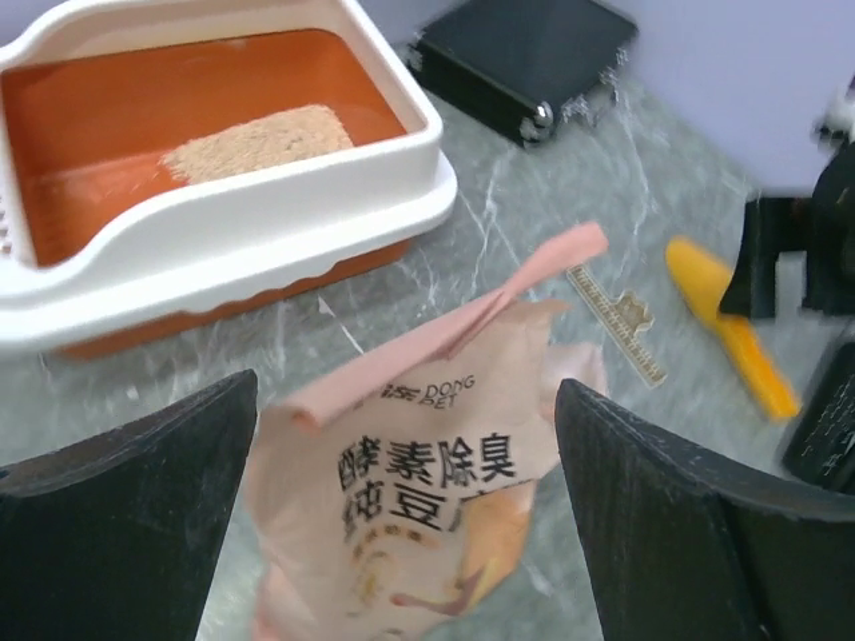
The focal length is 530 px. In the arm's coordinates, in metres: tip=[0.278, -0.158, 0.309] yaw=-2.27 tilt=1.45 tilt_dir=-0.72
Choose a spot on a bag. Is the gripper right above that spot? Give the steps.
Bag: pixel (393, 473)
Going straight down, the gripper lands at: (374, 490)
Gap right in the image ≈ 0.008 m
Gap up in the image ≈ 0.006 m
Image right, in the arm's axes = (cos(yaw), sin(yaw)) = (cos(-2.27), sin(-2.27)) = (-0.644, -0.765)
Image up, in the arm's axes = (-sin(yaw), cos(yaw)) = (0.765, -0.644)
Move = gap right * image right + gap up * image up = 0.008 * (-0.644, -0.765) + 0.006 * (0.765, -0.644) = (-0.001, -0.010) m
Goal = tip + move = (0.278, -0.158) + (-0.001, -0.010) = (0.277, -0.168) m
Distance to move = sqrt((-0.001)^2 + (-0.010)^2) = 0.010 m
Lined up (within 0.02 m)? 0.010 < 0.02, so yes
